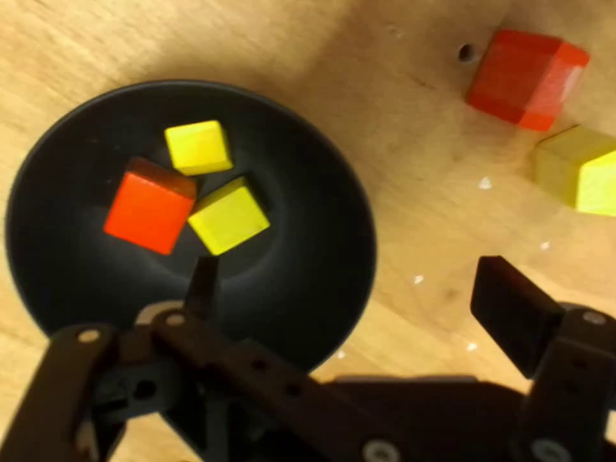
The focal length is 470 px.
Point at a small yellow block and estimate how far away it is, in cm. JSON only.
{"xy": [199, 147], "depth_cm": 23.8}
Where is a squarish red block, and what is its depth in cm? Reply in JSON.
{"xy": [151, 208], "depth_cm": 24.2}
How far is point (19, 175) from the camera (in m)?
0.20
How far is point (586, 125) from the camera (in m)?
0.27
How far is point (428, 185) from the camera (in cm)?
27.7
